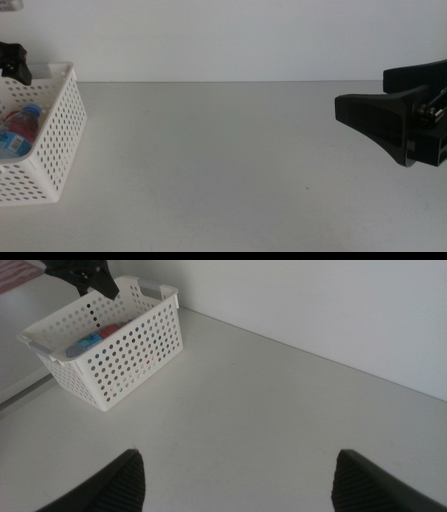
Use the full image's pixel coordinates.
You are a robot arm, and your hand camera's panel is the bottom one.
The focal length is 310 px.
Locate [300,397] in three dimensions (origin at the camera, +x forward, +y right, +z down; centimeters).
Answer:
(58.3, 15.0, 1.8)

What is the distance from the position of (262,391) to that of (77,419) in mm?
359

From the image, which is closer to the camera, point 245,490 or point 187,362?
point 245,490

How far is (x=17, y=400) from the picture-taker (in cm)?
67.7

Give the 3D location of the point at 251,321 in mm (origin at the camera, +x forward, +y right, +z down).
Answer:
(737, 77, -155)

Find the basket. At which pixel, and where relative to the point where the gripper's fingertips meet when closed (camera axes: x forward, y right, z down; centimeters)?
(112, 351), offset (44.5, -19.8, -9.7)

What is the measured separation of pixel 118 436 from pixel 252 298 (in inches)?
15.69

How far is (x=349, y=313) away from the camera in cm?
56.1

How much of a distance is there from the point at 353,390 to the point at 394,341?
10.6cm

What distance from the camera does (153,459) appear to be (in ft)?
1.69

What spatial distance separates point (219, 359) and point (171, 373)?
11.0 centimetres

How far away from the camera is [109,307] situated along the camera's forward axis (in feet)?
2.41

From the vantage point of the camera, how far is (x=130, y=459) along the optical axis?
10.4cm

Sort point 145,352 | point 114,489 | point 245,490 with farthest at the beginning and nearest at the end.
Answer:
point 145,352, point 245,490, point 114,489

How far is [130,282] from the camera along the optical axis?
73.9cm

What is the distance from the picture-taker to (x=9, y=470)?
535mm

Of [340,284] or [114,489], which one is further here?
[340,284]

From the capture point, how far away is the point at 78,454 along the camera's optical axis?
0.54 meters
